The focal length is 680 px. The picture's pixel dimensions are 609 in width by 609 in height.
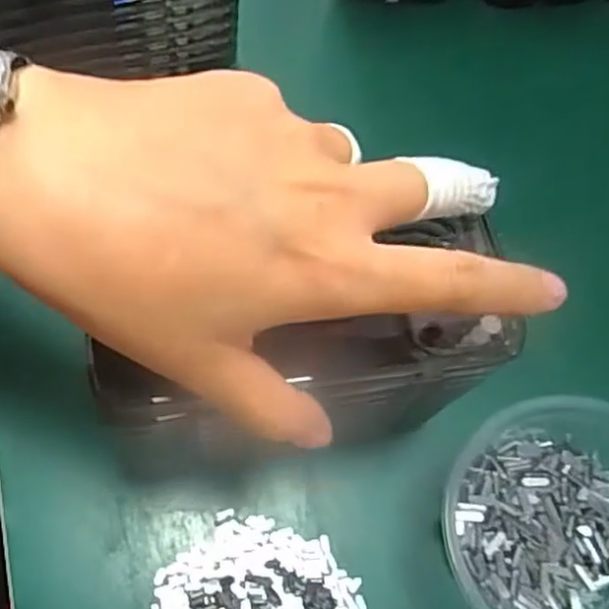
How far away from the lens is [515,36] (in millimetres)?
472

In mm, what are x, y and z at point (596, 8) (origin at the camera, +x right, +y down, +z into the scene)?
(174, -179, 461)

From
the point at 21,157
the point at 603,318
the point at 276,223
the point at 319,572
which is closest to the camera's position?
the point at 21,157

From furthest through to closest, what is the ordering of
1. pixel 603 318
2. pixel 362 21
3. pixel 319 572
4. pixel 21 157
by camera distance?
1. pixel 603 318
2. pixel 362 21
3. pixel 319 572
4. pixel 21 157

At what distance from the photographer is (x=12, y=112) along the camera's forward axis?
159 mm

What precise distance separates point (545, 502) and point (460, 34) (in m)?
0.30

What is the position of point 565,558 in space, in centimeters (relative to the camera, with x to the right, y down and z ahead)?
(11.2, 11.3, 31.2)

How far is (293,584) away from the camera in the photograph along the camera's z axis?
0.981ft

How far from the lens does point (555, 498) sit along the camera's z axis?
0.32 m

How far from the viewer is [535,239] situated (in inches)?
22.00

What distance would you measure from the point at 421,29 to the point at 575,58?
10.3 centimetres

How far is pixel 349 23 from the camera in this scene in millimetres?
470

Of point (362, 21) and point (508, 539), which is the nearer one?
point (508, 539)

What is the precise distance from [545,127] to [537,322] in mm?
152

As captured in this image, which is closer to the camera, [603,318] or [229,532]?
[229,532]

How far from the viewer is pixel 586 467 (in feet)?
1.06

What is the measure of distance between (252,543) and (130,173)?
0.20 metres

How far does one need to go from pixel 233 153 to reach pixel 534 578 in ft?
0.78

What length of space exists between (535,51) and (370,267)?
350mm

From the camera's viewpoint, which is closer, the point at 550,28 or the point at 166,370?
the point at 166,370

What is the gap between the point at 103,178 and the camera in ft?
0.53

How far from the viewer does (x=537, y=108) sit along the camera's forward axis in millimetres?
509

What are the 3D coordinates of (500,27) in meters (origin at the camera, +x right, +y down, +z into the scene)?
(0.119, -0.173, 0.465)
